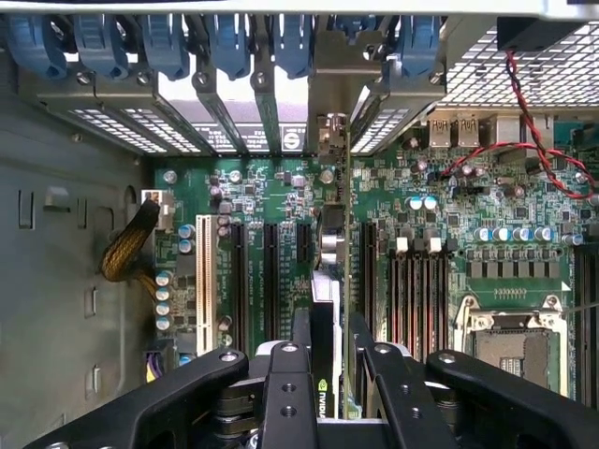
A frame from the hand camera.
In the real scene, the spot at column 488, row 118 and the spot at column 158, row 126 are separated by 19 cm, point to point.
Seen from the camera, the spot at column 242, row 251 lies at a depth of 24 cm.
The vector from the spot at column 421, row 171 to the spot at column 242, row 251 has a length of 13 cm.
